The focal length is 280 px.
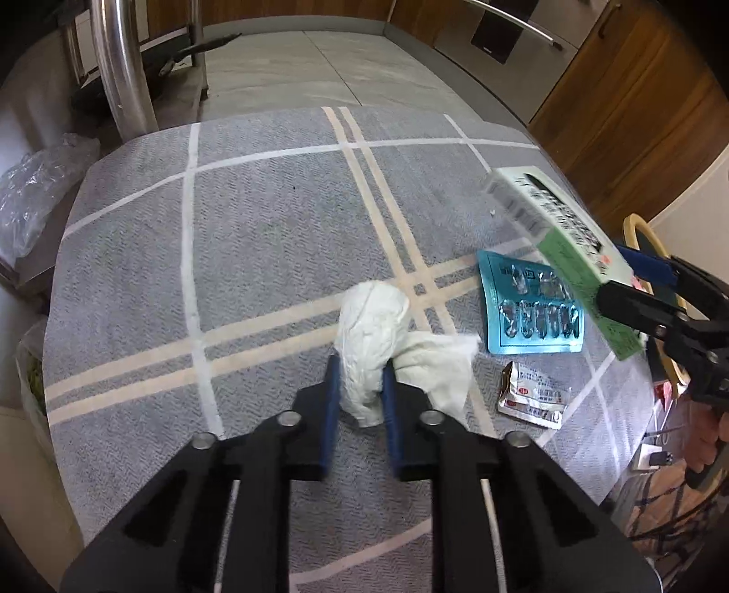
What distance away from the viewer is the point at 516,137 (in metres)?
0.268

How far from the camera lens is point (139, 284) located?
12.0 centimetres

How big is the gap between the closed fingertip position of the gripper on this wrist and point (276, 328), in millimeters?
45

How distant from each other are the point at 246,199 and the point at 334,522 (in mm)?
183

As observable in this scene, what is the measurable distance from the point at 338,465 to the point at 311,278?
93 millimetres

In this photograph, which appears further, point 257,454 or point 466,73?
point 466,73

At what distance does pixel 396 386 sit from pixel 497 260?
0.392 ft

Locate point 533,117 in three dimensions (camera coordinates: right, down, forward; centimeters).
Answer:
(48.7, -51.4, 55.5)

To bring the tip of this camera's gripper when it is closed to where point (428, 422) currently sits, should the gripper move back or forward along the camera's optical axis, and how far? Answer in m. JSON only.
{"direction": "back", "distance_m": 0.055}

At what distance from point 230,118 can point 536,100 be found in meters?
0.796

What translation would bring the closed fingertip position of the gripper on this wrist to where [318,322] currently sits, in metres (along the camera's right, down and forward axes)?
(-0.020, -0.024, 0.006)

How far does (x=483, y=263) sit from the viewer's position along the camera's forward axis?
6.52 inches

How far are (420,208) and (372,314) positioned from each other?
101 mm

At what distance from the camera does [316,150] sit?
183 mm

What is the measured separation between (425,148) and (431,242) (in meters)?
0.102

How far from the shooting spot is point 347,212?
0.166m

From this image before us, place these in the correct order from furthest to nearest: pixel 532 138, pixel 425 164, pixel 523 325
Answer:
pixel 532 138 → pixel 425 164 → pixel 523 325

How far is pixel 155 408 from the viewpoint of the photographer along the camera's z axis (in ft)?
0.328

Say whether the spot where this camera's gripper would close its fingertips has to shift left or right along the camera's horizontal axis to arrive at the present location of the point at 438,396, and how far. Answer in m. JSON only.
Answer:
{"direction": "right", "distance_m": 0.038}

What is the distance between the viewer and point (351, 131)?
0.655 feet

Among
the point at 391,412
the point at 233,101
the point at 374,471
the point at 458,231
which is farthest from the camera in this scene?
the point at 233,101

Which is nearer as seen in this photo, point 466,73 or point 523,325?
point 523,325

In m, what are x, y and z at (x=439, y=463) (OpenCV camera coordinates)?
(0.020, 0.042, 0.061)

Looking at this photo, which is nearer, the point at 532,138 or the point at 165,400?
the point at 165,400

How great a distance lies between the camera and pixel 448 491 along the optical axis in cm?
5.0

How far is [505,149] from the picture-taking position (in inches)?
9.67

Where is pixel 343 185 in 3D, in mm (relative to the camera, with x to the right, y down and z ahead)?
(-11, -75, 174)
